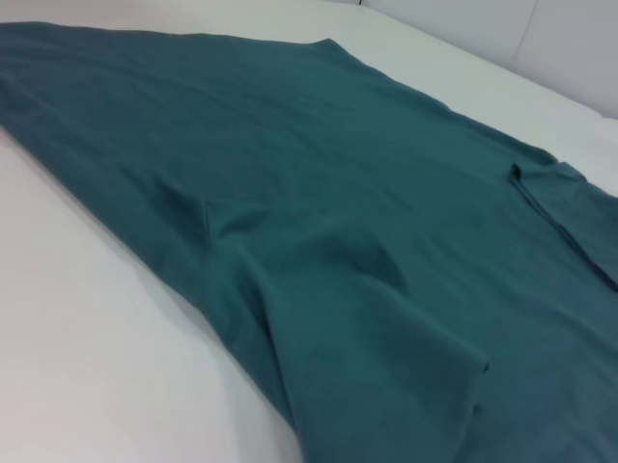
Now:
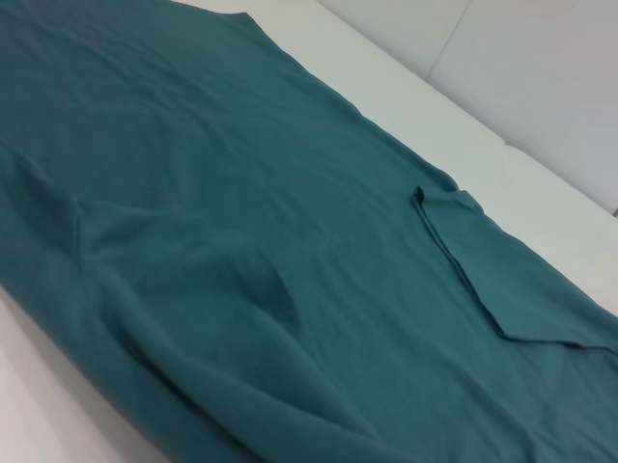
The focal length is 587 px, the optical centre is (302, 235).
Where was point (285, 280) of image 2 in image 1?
[389, 251]
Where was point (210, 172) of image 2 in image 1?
[311, 171]
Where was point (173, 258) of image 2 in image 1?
[288, 239]
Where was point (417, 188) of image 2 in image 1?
[514, 166]
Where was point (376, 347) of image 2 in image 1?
[483, 302]
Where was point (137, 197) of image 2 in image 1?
[252, 195]
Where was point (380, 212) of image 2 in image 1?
[477, 191]
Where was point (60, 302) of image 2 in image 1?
[202, 276]
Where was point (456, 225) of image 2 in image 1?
[558, 195]
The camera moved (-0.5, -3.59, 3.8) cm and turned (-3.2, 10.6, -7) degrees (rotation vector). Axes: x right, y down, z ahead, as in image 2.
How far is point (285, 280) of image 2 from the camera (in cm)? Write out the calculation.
Same point in image 1: (389, 251)
Lens distortion: small
With the camera's turn undone = (389, 251) rotated by (3.2, -10.6, 7) degrees = (279, 222)
Disparity in y = 222 - 280 = -58 px
Pixels from centre = 222 - 235 = -13 px
Depth = (focal length × move down - pixels from centre × move ahead) / disparity = (587 × (-3.59) - (-13) × 3.8) / (-58) = (-2107.33 - (-49.4)) / (-58) = -2057.93 / (-58) = 35.5 cm
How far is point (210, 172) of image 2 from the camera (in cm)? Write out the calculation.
Same point in image 1: (311, 171)
Lens distortion: small
With the camera's turn undone = (311, 171) rotated by (3.2, -10.6, 7) degrees = (211, 131)
Disparity in y = 131 - 172 = -41 px
Pixels from centre = 131 - 235 = -104 px
Depth = (focal length × move down - pixels from centre × move ahead) / disparity = (587 × (-3.59) - (-104) × 3.8) / (-41) = (-2107.33 - (-395.2)) / (-41) = -1712.13 / (-41) = 41.8 cm
